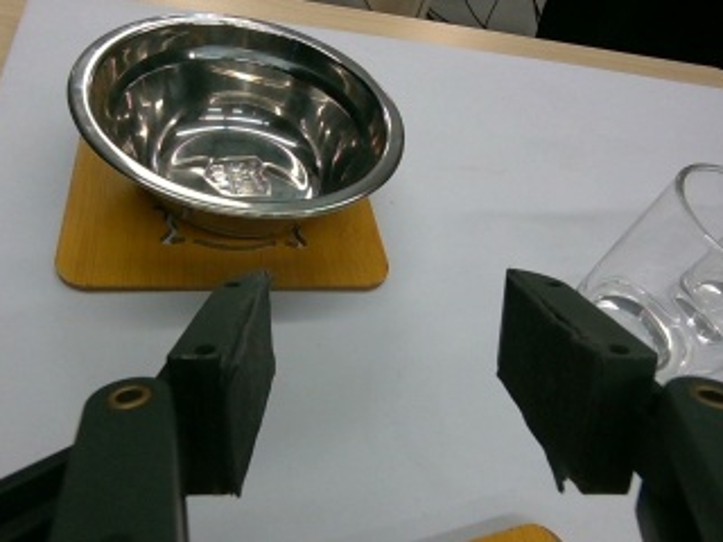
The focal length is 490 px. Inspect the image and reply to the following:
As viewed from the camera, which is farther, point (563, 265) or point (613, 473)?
point (563, 265)

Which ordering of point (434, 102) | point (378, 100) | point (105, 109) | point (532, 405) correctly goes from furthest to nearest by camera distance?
point (434, 102)
point (378, 100)
point (105, 109)
point (532, 405)

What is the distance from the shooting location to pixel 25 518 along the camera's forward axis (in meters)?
0.060

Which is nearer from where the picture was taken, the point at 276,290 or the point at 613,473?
the point at 613,473

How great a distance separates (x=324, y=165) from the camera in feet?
0.804

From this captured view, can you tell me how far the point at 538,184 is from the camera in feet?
1.042

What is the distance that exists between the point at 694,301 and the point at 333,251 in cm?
14.6

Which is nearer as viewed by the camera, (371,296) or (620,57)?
(371,296)

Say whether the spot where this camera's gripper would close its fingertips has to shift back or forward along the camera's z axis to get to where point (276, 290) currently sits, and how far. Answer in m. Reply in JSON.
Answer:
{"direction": "forward", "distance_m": 0.097}

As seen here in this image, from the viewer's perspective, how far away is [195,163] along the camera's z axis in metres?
0.236

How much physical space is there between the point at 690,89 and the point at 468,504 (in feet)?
1.650

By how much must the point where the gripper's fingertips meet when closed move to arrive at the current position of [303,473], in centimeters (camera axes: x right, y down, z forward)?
(-2.6, 6.2, 5.5)

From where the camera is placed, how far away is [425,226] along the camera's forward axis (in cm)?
26.3

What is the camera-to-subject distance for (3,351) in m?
0.164

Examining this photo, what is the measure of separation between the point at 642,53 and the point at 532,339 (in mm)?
1649

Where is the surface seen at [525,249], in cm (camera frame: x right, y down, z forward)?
(9.1, -1.2, 27.5)

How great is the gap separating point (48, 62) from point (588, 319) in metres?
0.302

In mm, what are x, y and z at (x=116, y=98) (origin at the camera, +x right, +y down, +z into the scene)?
(-106, -75, 208)

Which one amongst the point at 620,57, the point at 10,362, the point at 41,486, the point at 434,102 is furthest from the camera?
the point at 620,57

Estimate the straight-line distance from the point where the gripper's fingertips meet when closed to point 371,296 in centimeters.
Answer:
11.0

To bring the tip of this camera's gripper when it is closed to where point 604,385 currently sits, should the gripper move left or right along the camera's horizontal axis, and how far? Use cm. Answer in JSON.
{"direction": "right", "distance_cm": 2.9}

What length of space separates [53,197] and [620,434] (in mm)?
227

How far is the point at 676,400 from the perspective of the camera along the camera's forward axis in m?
0.066

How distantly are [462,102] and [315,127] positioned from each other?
14.6 cm

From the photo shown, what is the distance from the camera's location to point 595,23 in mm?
1478

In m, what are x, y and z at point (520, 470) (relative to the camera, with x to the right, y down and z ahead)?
(0.062, 0.078, 0.192)

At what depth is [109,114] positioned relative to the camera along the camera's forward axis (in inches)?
7.89
